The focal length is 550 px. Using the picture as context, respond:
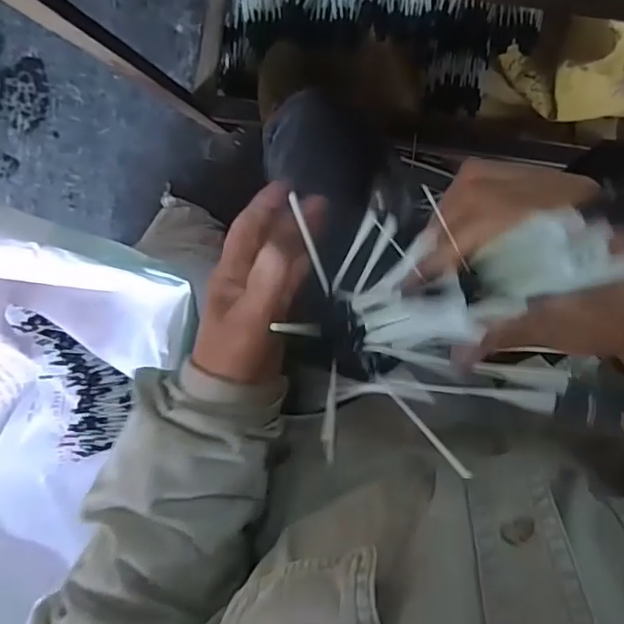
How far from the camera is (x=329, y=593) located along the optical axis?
20.5 centimetres

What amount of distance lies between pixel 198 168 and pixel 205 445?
0.843 metres

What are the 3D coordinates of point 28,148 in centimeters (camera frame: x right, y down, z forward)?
(-50.7, -31.4, 111.4)

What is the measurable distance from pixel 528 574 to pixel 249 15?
0.903 metres

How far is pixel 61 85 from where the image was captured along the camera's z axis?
42.76 inches

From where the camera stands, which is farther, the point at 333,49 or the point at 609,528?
the point at 333,49

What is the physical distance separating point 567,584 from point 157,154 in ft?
3.453

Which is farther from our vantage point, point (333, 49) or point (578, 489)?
point (333, 49)

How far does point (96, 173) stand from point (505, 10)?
2.585 ft

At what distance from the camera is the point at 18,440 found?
889 mm

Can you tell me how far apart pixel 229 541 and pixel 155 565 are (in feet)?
0.130

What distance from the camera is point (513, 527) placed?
21.6 centimetres

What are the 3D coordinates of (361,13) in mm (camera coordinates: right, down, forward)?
(80, -457, 798)

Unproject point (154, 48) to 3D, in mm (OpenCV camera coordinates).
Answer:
(-284, -502, 1064)

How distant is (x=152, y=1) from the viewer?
3.457ft

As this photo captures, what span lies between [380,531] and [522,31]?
75.1cm

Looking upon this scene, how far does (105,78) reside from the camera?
42.72 inches

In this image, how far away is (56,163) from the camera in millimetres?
1113

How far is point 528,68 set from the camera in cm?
82.3

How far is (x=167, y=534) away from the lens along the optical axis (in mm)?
339
